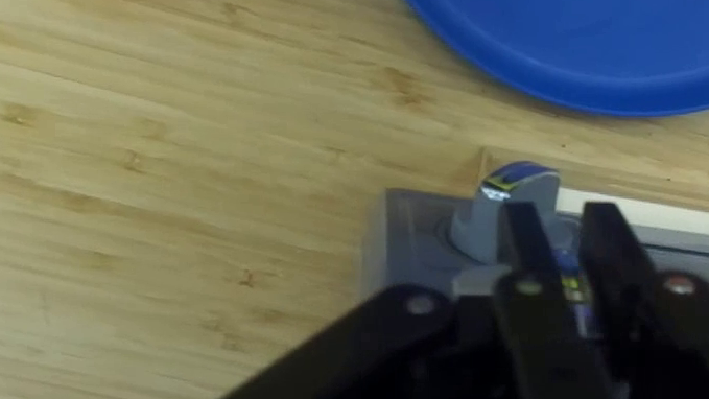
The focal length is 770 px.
the camera and pixel (471, 180) less than 70 centimeters apart? (yes/no) -> Yes.
53 centimeters — is pixel (669, 164) closer than that to the camera? (yes/no) -> Yes.
At what distance from the camera does pixel (146, 190) appear? Report lengths in centimeters. Leave out the unit. -> 33.3
